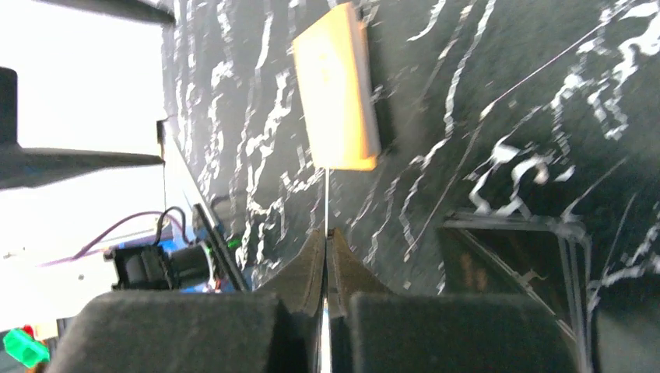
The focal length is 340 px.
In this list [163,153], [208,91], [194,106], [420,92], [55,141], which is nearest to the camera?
[420,92]

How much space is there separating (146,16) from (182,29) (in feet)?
1.145

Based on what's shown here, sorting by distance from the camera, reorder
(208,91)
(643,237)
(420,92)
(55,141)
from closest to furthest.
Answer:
(643,237), (420,92), (208,91), (55,141)

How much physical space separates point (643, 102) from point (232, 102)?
334mm

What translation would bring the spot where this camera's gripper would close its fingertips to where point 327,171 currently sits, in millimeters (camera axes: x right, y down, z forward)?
(-1, -32, 95)

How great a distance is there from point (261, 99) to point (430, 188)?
193 mm

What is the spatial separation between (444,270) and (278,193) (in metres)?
0.182

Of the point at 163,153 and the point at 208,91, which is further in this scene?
the point at 163,153

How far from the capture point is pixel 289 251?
321 millimetres

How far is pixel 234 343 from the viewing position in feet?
0.102

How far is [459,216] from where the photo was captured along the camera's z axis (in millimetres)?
162

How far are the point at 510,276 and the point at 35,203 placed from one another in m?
0.814

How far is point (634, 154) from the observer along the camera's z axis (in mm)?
106

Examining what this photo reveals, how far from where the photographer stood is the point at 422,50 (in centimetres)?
16.1

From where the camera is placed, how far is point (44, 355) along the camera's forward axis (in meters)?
2.015

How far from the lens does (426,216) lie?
0.589 feet

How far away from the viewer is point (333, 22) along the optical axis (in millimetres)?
188

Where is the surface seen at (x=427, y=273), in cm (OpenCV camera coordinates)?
(5.4, 4.7, 18.7)

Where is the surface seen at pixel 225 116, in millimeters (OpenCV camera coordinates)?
(-120, -84, 385)

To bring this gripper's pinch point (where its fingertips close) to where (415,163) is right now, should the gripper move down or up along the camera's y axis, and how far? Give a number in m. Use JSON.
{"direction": "up", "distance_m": 0.033}

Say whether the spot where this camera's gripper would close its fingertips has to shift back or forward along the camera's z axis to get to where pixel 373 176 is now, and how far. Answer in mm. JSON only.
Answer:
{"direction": "forward", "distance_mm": 57}

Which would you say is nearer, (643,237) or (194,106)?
(643,237)

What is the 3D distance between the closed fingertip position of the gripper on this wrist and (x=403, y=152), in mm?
67

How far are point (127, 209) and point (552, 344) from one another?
0.887m

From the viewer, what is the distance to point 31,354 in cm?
201.2

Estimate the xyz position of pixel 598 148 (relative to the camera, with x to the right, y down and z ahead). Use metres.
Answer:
(0.091, -0.014, 0.114)

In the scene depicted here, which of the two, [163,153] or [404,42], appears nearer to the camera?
[404,42]
